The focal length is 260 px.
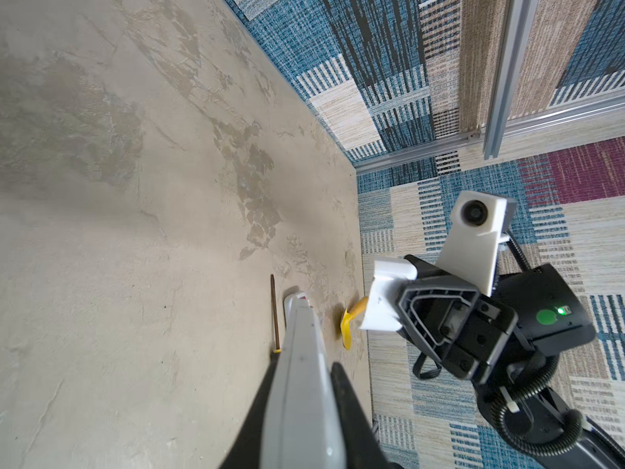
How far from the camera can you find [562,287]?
0.248 metres

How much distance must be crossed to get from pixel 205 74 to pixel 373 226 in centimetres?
66.5

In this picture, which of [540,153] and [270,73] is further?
[540,153]

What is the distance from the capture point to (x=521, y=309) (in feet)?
0.850

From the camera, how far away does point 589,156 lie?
648mm

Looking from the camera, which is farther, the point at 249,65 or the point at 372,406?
the point at 372,406

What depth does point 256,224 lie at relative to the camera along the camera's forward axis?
37.5 cm

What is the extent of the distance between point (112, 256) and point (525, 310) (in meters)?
0.370

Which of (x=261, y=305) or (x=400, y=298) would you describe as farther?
(x=261, y=305)

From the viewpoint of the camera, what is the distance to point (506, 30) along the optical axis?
39.8 centimetres

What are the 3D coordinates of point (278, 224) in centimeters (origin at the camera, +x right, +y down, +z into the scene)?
(-5.7, -1.7, 42.4)

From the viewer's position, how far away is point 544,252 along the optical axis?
655mm

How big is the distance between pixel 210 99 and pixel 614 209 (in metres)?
0.866

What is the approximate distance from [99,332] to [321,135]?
22.25 inches

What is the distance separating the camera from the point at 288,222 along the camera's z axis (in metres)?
0.453

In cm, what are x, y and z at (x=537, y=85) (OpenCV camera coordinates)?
(51.2, -31.7, 60.3)

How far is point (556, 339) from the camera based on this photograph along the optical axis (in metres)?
0.251

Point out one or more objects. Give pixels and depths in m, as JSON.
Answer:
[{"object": "remote", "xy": [302, 386], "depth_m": 0.064}]
